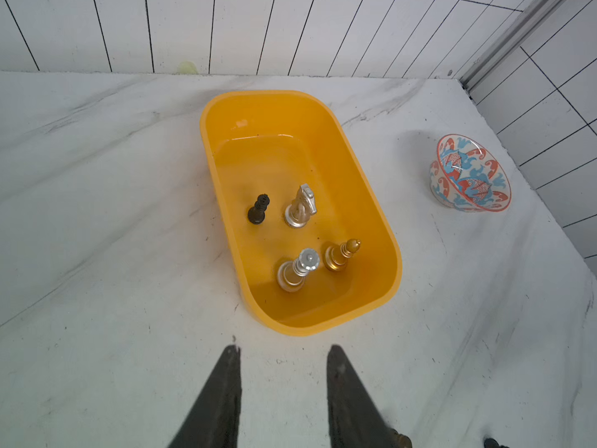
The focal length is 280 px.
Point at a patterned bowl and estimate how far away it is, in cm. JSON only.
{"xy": [456, 188], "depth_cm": 36.3}
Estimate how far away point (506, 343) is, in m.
0.345
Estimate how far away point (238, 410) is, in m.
0.092
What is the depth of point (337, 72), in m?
0.505
